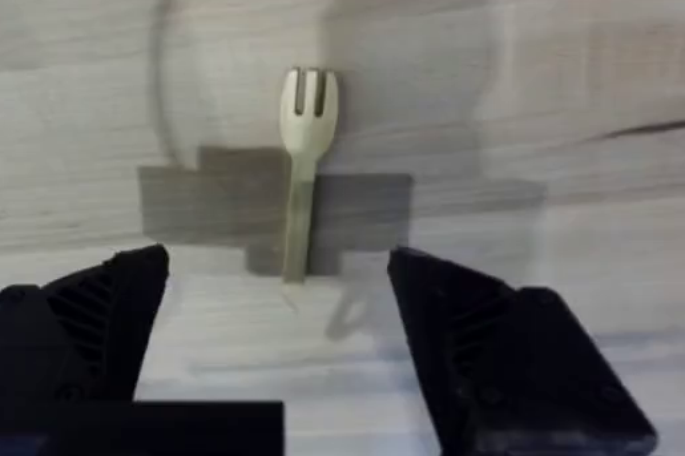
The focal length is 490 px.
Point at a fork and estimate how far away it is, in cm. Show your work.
Location: (301, 161)
Opposite edges: (296, 282), (312, 68)
Span in pixels = sqrt((312 - 296)^2 + (282 - 68)^2) = 215 px
True span: about 10.6 cm
Distance = focal length * true span / span in pixels = 490 * 10.6 / 215 = 24.2 cm
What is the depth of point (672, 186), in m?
0.221
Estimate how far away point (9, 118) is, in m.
0.225
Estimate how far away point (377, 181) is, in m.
0.228
